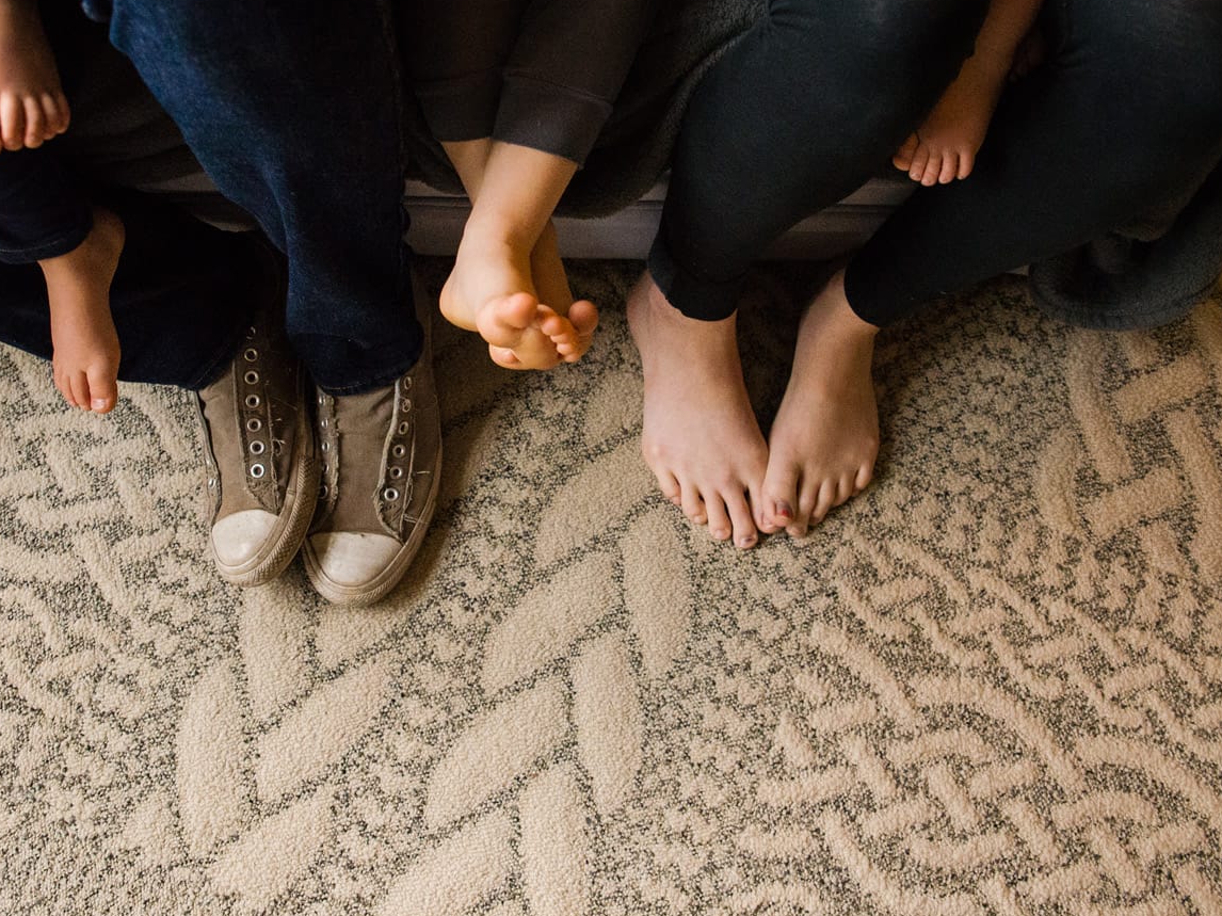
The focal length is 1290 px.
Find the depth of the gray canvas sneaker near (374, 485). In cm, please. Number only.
116.0
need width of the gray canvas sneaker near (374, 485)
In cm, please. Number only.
10.3
